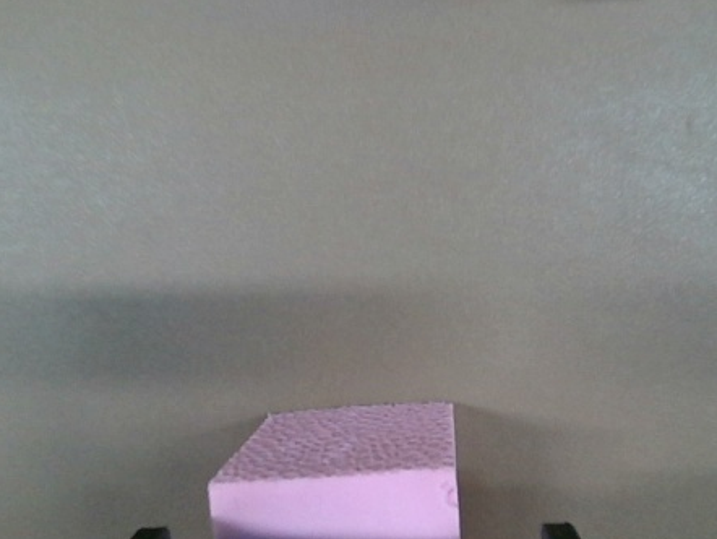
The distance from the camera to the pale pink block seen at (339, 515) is 0.13 meters.
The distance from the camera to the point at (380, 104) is 0.20 meters.
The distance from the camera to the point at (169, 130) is 0.21 meters.
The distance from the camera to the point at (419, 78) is 0.20 meters.
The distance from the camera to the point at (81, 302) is 0.21 meters.
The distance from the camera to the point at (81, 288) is 0.21 meters.
